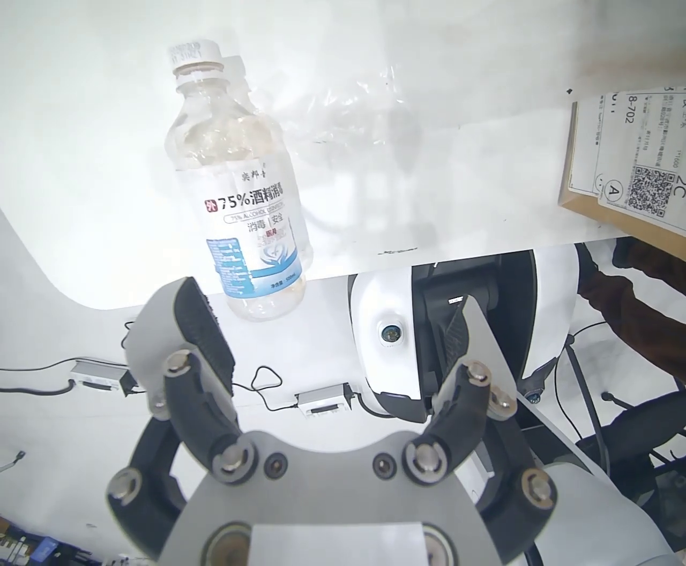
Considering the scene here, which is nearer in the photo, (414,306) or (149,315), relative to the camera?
(149,315)

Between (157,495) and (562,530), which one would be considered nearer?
(157,495)

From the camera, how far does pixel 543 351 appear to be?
70.1 centimetres

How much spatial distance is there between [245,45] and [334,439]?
1.621 m

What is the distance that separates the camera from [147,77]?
0.163 meters

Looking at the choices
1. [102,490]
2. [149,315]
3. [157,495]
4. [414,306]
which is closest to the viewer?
[157,495]

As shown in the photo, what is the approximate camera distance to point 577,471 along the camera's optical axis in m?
0.419

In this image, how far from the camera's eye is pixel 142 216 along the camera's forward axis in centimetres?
21.5

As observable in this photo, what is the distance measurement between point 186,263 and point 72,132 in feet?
0.423

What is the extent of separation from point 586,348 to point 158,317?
172.3cm

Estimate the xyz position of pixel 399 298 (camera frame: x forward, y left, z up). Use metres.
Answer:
(0.632, -0.164, -0.031)

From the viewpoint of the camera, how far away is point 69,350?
1084 millimetres

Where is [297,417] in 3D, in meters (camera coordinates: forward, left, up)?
(1.349, 0.192, -0.698)

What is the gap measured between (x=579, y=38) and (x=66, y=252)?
46.0 cm

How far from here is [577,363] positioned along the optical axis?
3.610 ft

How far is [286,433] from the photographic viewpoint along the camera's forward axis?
4.652ft

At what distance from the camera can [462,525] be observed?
5.0cm

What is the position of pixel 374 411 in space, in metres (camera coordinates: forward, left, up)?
(1.322, -0.218, -0.652)

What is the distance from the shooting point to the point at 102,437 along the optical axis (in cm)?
144.0

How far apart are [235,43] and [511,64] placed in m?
0.188

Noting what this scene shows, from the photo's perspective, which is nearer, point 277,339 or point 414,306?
point 414,306

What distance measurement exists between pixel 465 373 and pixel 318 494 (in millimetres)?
60

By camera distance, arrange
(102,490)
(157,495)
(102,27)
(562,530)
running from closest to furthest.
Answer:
(157,495) → (102,27) → (562,530) → (102,490)
